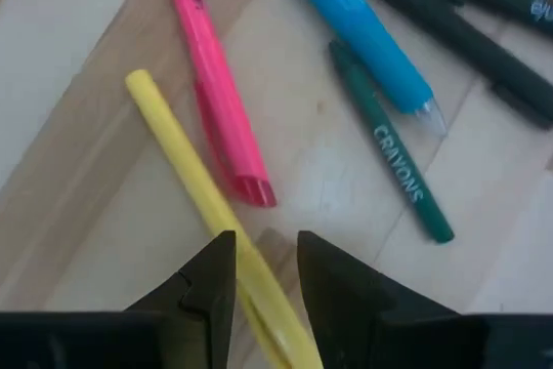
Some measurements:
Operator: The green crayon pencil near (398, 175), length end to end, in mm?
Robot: 88 mm
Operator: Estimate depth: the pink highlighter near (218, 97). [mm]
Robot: 117 mm
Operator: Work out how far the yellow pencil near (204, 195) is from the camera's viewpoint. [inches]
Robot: 4.7 in
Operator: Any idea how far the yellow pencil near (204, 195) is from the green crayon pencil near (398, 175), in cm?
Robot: 7.4 cm
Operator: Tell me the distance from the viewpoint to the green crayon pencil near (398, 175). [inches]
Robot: 5.0 in
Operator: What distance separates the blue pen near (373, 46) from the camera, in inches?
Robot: 4.7 in
